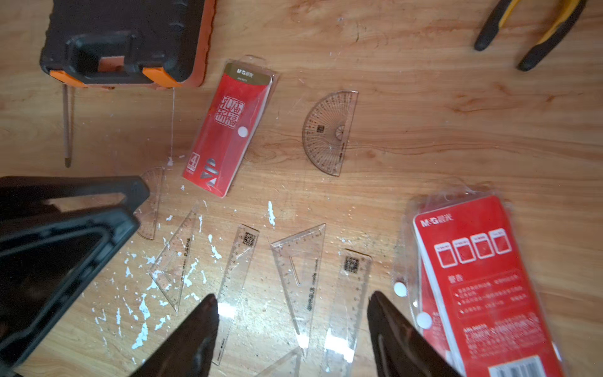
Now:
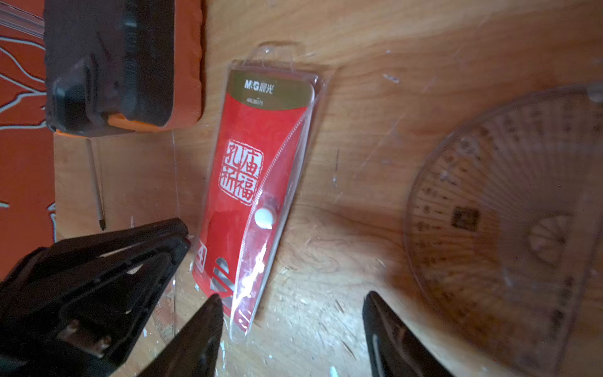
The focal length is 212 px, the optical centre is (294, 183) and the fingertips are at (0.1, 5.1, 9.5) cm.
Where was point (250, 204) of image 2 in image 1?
[234, 127]
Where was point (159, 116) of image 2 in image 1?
[182, 75]
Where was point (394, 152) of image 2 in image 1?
[300, 107]
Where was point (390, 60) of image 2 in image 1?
[301, 74]
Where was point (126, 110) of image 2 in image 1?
[168, 66]
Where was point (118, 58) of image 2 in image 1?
[167, 38]
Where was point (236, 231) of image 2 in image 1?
[223, 141]
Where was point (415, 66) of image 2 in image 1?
[309, 78]
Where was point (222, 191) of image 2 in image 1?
[216, 122]
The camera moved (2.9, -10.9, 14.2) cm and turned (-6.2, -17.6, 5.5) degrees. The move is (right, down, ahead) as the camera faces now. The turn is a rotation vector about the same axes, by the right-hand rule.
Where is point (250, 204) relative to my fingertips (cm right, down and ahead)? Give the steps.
In image 1: (234, 127)
Lens distortion: small, but non-square pixels can throw off triangulation
Depth ≈ 13.9 cm
Right of the camera = (x − centre x) × depth ÷ focal length = (250 − 294) × 13.9 ÷ 212 = -2.9 cm
Down from the camera = (y − centre y) × depth ÷ focal length = (204 − 183) × 13.9 ÷ 212 = 1.4 cm
From the fingertips = (right, down, depth) − fingertips = (-2.9, 1.4, 13.9) − (0.1, 5.1, 9.5) = (-3.0, -3.7, 4.4) cm
Between the fingers? no
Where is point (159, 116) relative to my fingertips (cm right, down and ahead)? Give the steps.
In image 1: (182, 75)
Lens distortion: small
With the camera's turn undone = (182, 75) rotated by (6.2, 17.6, -5.5) degrees = (242, 67)
Shift in x = 242 − 159 = 83 px
Pixels from centre = 242 − 294 = -52 px
Depth = (focal length × move right − pixels from centre × move ahead) ÷ shift = (212 × 2.9 − (-52) × 14.2) ÷ 83 = (614.8 − (-738.4)) ÷ 83 = 1353.2 ÷ 83 = 16.3 cm
Right of the camera ≈ -10.5 cm
Down from the camera ≈ -4.8 cm
From the fingertips = (right, down, depth) − fingertips = (-10.5, -4.8, 16.3) − (0.1, 5.1, 9.5) = (-10.6, -9.9, 6.8) cm
Between the fingers? no
